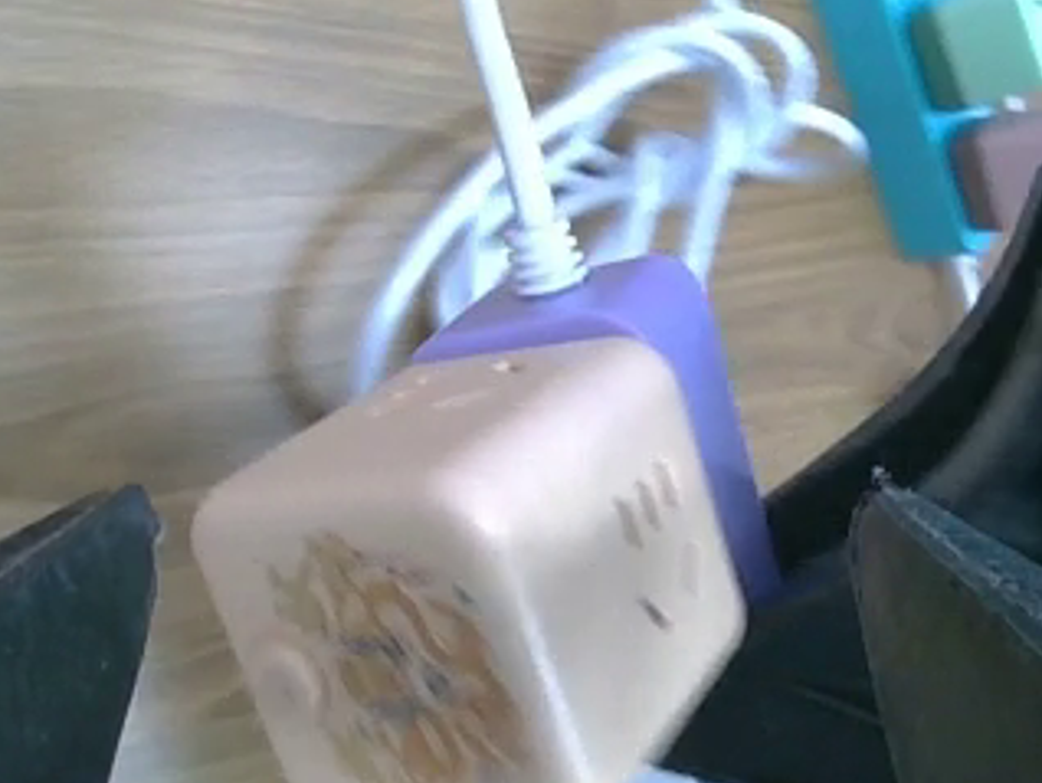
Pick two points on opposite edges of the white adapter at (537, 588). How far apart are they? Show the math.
Real size ≈ 7.2 cm
Edges: (257, 702), (716, 516)
Size in pixels = sqrt((716 - 257)^2 + (702 - 516)^2) = 495 px
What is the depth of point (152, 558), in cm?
15.2
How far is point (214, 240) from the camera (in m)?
0.312
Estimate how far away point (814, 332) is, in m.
0.480
